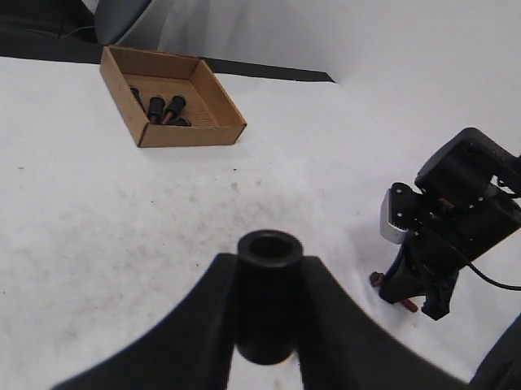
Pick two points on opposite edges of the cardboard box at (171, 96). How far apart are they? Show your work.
True size ≈ 16.2 cm
Opposite edges: (112, 96), (228, 96)
Size in the image = 228 - 112 = 116 px
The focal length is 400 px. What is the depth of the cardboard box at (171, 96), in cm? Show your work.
Distance = focal length * true size / size in the image = 400 * 16.2 / 116 = 55.9 cm
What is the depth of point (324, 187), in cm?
61.5
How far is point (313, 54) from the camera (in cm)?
102.1
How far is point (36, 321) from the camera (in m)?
0.298
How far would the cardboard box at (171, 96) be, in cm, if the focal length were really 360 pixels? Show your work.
Distance = focal length * true size / size in the image = 360 * 16.2 / 116 = 50.3 cm
